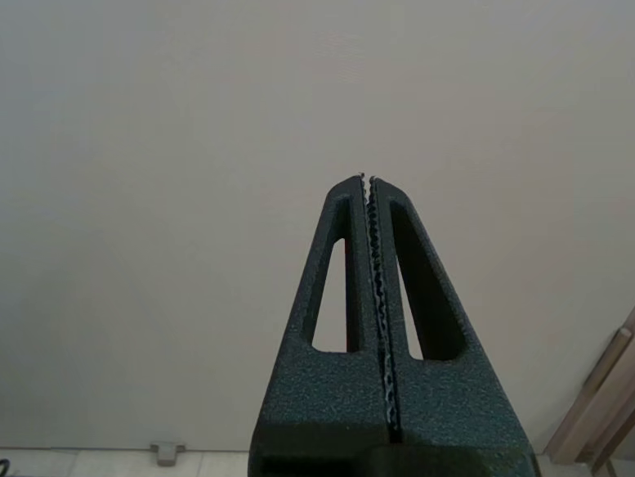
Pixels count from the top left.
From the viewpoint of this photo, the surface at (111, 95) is 0.477 m away.
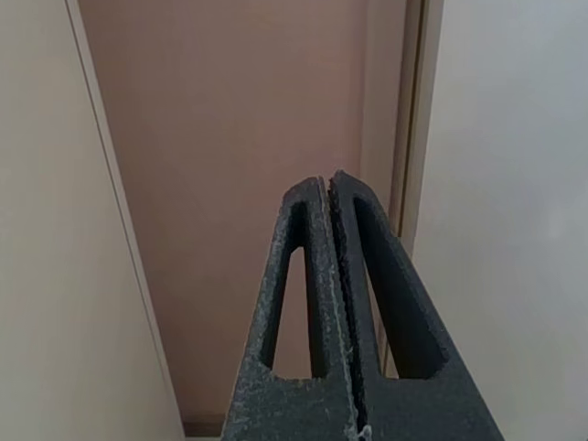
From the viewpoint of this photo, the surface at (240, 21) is 0.566 m away.
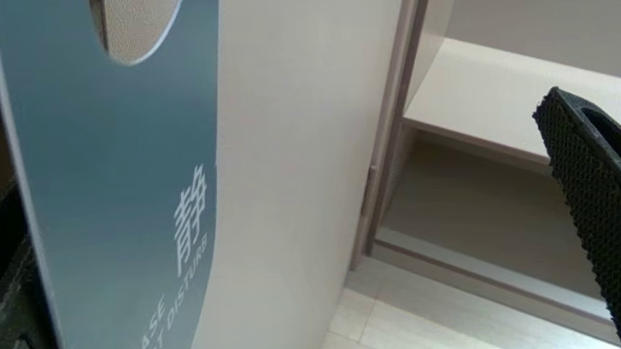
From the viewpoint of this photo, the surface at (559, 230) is 1.353 m away.
